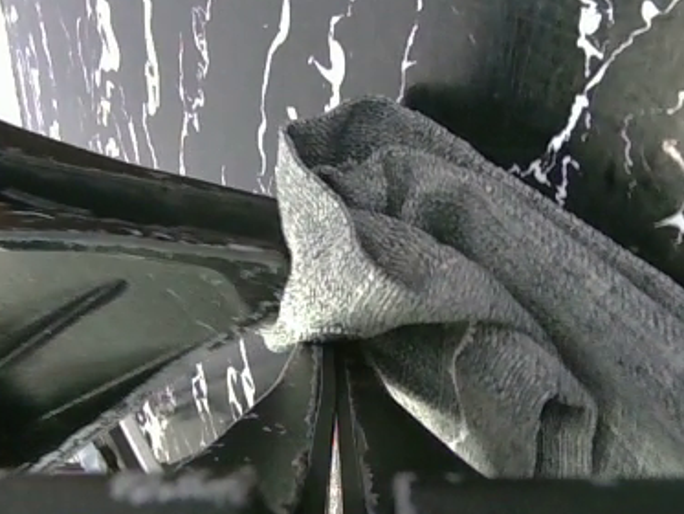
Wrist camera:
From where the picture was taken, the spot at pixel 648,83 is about 10.6 cm away.
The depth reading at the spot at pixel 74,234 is 13.1 cm.
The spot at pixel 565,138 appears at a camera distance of 12.2 cm.
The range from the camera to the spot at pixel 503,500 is 3.5 cm.
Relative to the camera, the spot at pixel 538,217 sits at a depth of 12.7 cm.
